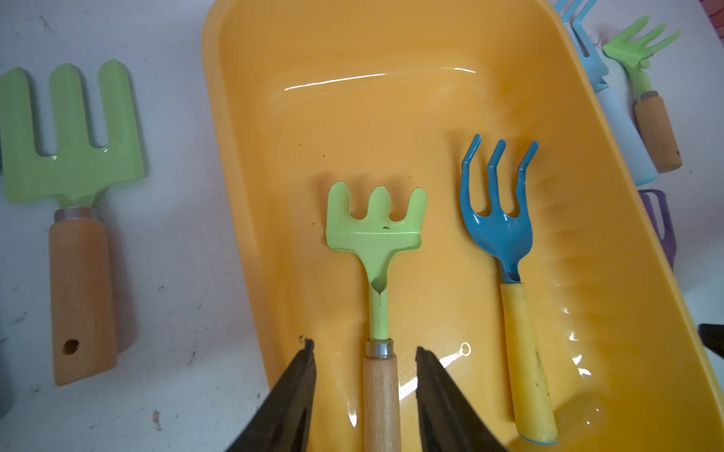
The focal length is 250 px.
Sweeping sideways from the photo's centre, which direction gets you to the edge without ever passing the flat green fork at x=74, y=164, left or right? Right.
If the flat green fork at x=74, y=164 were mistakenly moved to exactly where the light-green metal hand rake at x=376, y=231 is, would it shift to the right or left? Right.
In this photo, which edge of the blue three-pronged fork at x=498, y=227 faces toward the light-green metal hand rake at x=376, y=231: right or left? Left.
